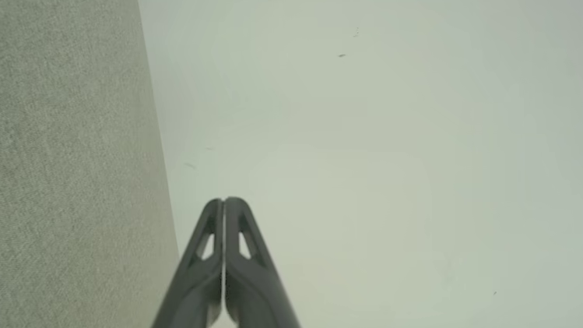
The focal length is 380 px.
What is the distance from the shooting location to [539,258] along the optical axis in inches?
26.15

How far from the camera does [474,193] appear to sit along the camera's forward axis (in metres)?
0.622

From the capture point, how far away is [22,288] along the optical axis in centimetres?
16.8

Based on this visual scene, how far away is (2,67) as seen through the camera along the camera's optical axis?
0.537 feet

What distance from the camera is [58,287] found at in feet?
0.655

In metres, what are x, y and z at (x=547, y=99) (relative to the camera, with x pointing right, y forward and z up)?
(0.338, 0.568, 0.084)

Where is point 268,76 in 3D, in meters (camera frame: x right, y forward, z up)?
(-0.032, 0.532, 0.120)

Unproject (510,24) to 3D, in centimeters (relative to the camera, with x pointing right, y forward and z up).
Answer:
(26.9, 53.0, 17.2)

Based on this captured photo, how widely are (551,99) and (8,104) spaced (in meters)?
0.630

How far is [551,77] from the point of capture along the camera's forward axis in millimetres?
556

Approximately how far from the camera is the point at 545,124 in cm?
58.1

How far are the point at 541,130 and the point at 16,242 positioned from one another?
64.4cm

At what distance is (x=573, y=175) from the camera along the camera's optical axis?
615 millimetres

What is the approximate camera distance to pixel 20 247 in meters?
0.168
